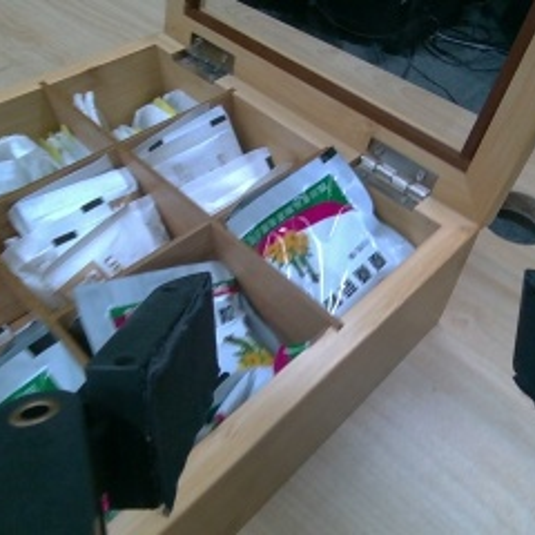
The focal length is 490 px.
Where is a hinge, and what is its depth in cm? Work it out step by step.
Location: (386, 168)
Opposite edges: (363, 155), (428, 195)
Size in pixels = sqrt((428 - 363)^2 + (195 - 155)^2) = 76 px
True size: about 3.7 cm
Distance from the camera = focal length * true size / size in pixels = 490 * 3.7 / 76 = 23.9 cm
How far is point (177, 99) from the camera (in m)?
0.292
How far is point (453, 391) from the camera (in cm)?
23.8
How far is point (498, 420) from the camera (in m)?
0.230
